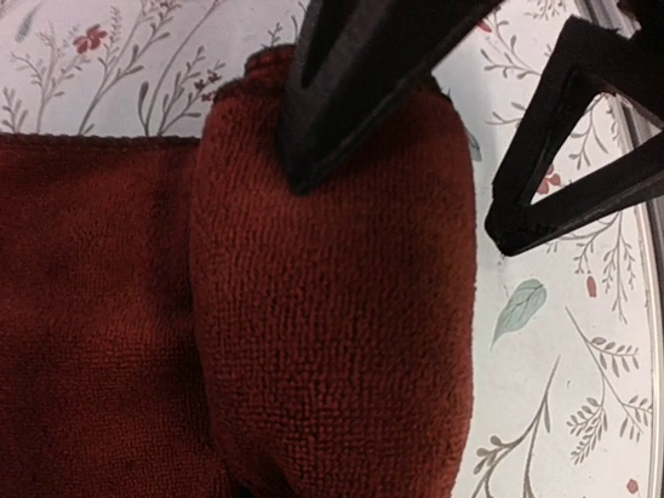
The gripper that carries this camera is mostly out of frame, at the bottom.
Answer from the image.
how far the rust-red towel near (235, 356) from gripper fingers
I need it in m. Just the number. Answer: 0.055
